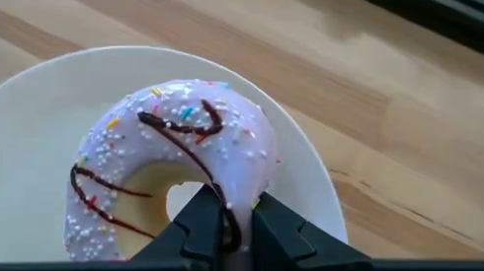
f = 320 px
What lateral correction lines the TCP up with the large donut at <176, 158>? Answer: Looks like 18 mm to the left.
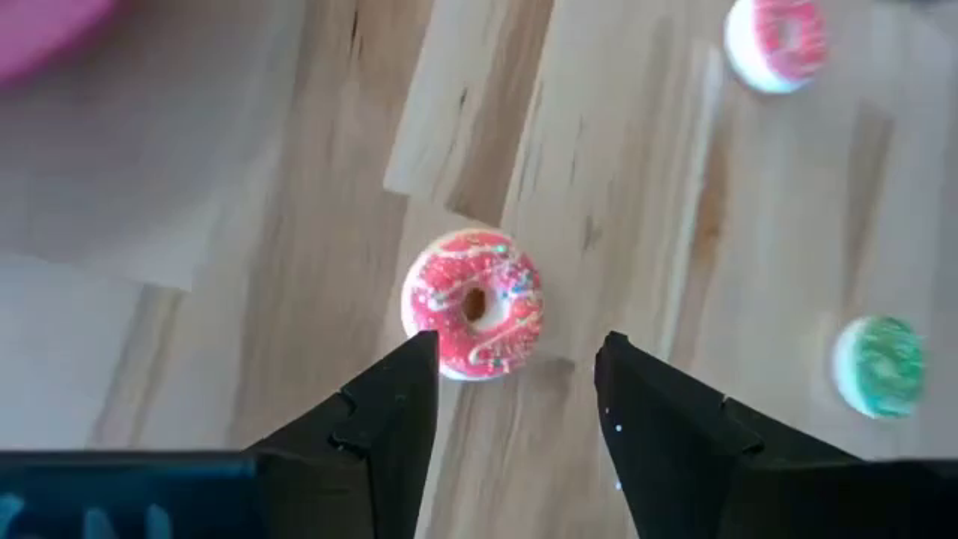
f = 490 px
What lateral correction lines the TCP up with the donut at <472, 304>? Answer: Looks like 13 mm to the left.
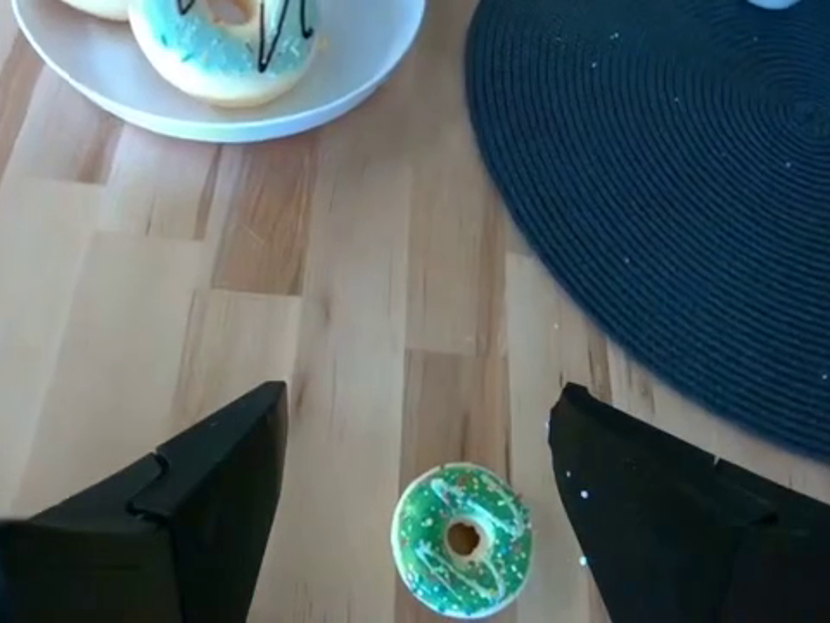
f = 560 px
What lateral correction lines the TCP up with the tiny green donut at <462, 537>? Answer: Looks like 20 mm to the right.
